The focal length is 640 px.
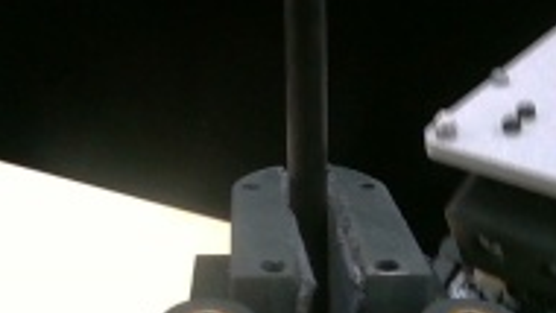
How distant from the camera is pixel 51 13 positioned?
123.7 cm

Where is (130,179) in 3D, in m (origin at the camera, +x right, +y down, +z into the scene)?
(-0.311, 0.049, 1.316)

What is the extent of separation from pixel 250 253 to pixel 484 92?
0.104m

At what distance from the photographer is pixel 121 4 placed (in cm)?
118.1

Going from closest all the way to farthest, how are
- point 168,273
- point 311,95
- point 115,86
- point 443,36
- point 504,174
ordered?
point 311,95 < point 504,174 < point 168,273 < point 443,36 < point 115,86

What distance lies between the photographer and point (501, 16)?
957 mm

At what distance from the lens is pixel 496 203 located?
0.502 feet

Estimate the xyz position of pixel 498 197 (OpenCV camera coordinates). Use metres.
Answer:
(0.052, 0.010, 0.154)

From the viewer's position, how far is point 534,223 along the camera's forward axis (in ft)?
0.481

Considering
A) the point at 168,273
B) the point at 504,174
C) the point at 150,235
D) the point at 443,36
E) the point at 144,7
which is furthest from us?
the point at 144,7

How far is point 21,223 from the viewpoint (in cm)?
54.7

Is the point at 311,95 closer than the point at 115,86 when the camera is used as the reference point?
Yes

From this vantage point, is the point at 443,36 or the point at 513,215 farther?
the point at 443,36

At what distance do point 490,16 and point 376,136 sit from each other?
260 millimetres

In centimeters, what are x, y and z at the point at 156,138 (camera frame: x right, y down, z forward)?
(-24.3, -3.5, 125.6)

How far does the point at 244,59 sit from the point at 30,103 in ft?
1.681

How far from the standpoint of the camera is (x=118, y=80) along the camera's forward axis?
48.74 inches

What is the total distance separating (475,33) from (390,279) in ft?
3.162

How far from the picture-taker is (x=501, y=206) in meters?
0.152

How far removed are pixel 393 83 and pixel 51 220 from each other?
0.643 m

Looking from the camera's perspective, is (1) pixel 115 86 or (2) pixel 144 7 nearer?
(2) pixel 144 7

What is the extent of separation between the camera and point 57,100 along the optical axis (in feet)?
4.288

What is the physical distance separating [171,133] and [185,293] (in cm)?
77.6
